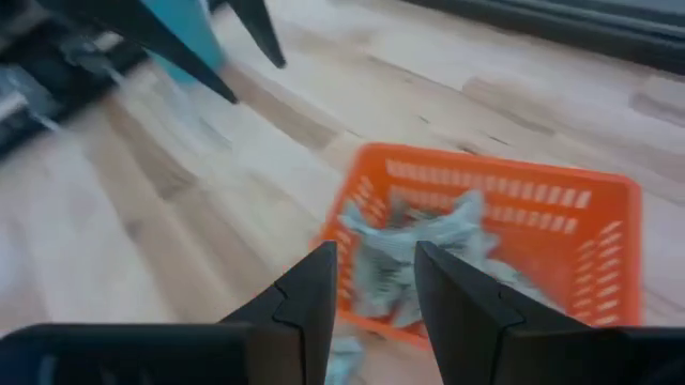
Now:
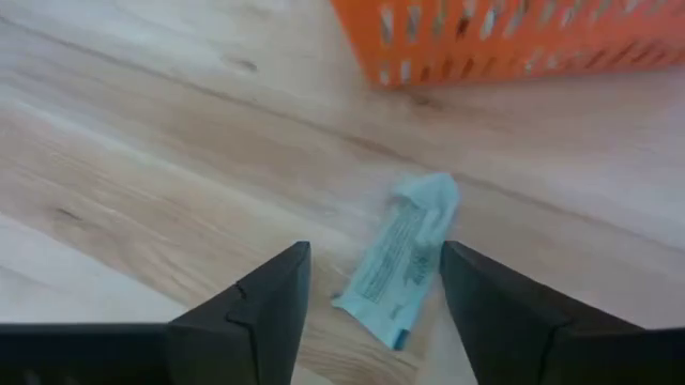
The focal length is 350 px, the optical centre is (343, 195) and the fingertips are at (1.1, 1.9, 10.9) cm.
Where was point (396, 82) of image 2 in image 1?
[358, 319]
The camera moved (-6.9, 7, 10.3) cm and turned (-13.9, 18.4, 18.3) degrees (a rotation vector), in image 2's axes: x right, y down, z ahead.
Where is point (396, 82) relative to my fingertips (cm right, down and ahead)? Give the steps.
In image 1: (358, 319)
Lens distortion: small
Without the rotation = (358, 319) rotated by (13.9, -18.4, -18.3) degrees = (271, 239)
Disparity in y = 239 − 82 = 157 px
Pixels from centre = 239 − 195 = 44 px
Depth = (focal length × move down − pixels from centre × move ahead) ÷ disparity = (350 × 7 − 44 × 10.3) ÷ 157 = (2450 − 453.2) ÷ 157 = 1996.8 ÷ 157 = 12.7 cm
Right of the camera = (x − centre x) × depth ÷ focal length = (396 − 343) × 12.7 ÷ 350 = 1.9 cm
Down from the camera = (y − centre y) × depth ÷ focal length = (82 − 195) × 12.7 ÷ 350 = -4.1 cm
From the fingertips = (right, down, depth) − fingertips = (1.9, -4.1, 12.7) − (1.1, 1.9, 10.9) = (0.8, -6.0, 1.8) cm
Between the fingers? no
